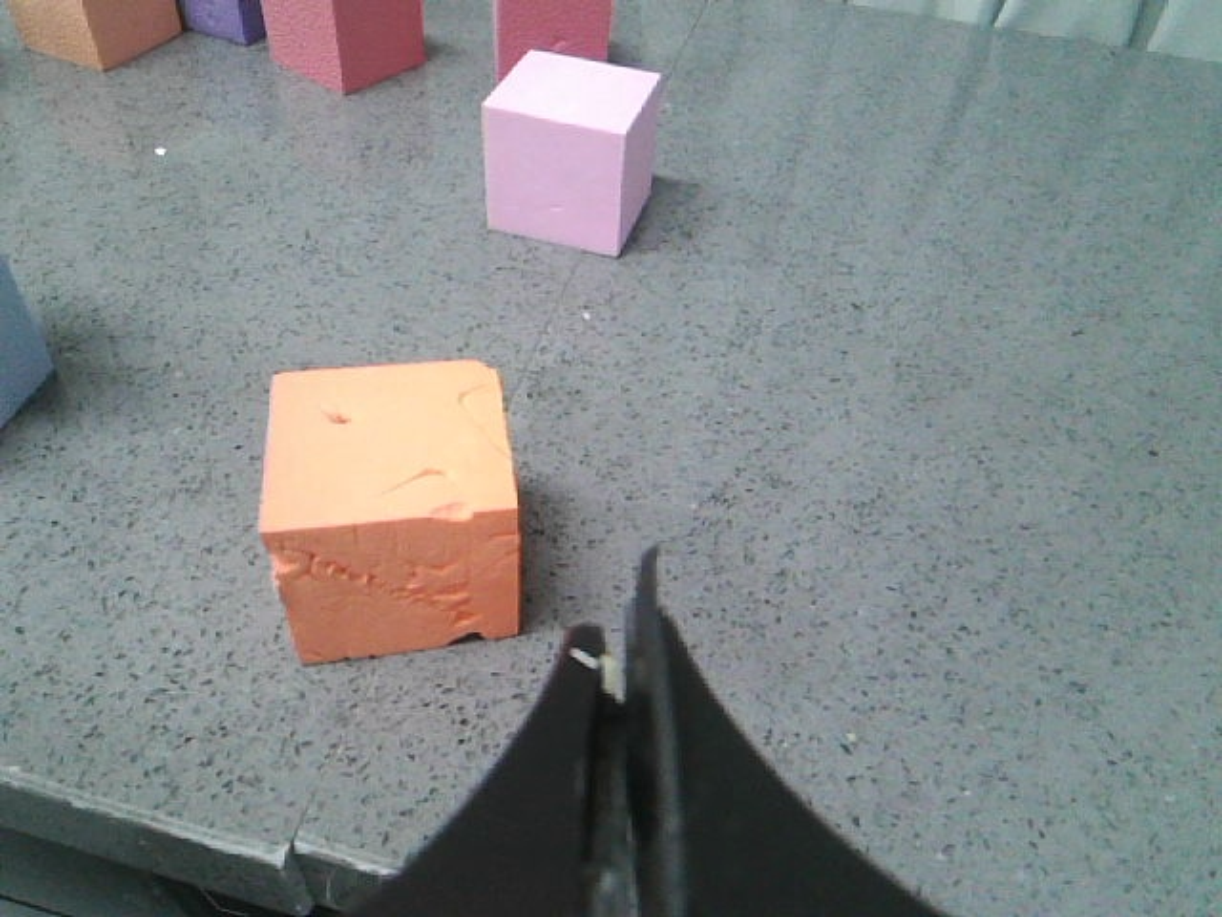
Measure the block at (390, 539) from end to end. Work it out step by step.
Actual size ≈ 8.1 cm
Endpoints: (375, 368), (401, 650)
Size in the image = √((401 - 375)² + (650 - 368)²) = 283 px
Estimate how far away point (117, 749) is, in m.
0.25
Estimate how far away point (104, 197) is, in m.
0.43
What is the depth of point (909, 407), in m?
0.37
